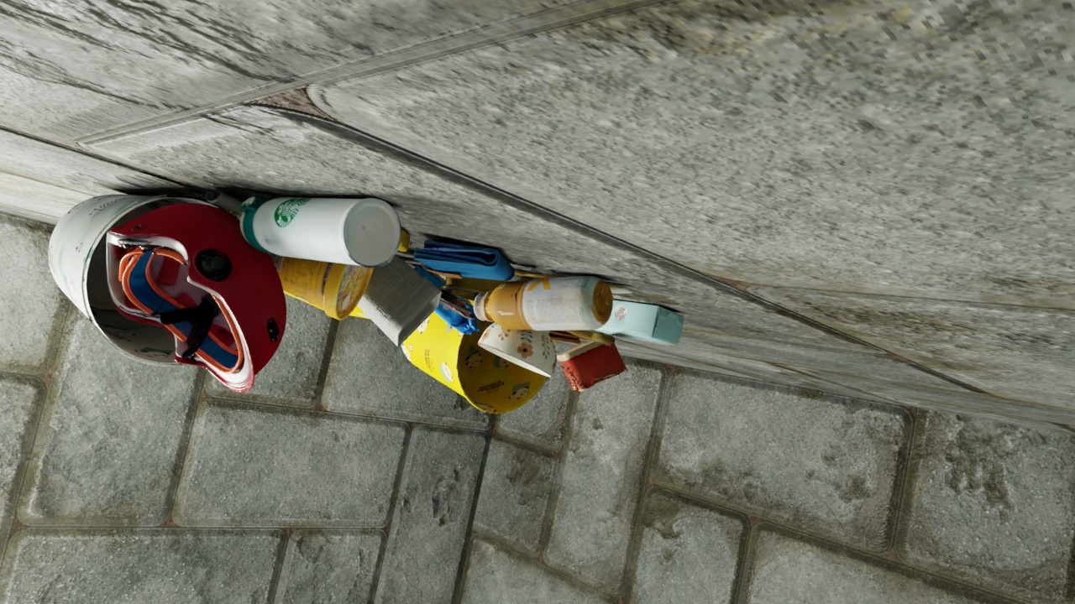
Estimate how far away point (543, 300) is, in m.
0.961
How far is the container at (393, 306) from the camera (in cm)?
111.9
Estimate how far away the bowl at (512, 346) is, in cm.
107.6
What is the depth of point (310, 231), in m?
0.768
